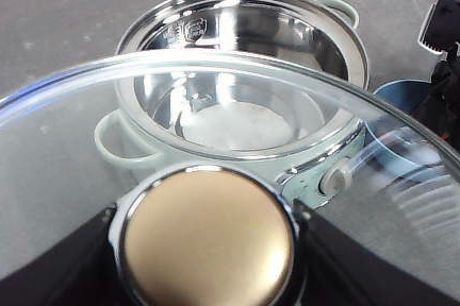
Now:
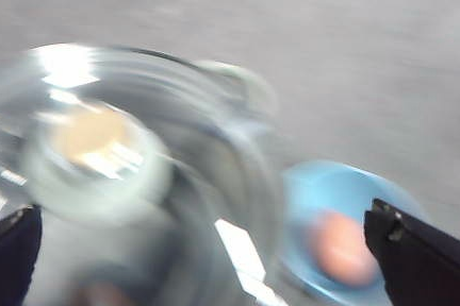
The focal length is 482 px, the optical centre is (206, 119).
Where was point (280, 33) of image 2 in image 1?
[385, 3]
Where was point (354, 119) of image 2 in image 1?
hidden
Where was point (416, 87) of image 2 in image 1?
out of view
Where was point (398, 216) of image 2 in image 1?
on the gripper
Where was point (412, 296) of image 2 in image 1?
on the gripper
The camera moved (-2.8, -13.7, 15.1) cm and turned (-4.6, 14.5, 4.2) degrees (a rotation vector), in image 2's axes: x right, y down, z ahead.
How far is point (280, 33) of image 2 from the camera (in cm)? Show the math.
Match in image 1: (385, 3)
Lens distortion: small
Without the rotation = (385, 3) rotated by (4.6, -14.5, -4.2) degrees = (248, -39)
Disparity in y = -39 - 33 = -72 px
Pixels from centre = -39 - 119 = -158 px
Depth = (focal length × move down - pixels from centre × move ahead) / disparity = (482 × (-13.7) - (-158) × 15.1) / (-72) = (-6603.4 - (-2385.8)) / (-72) = -4217.6 / (-72) = 58.6 cm
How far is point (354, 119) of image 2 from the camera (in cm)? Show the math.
Match in image 1: hidden, so can't triangulate
Depth by eye ≈ 52.2 cm
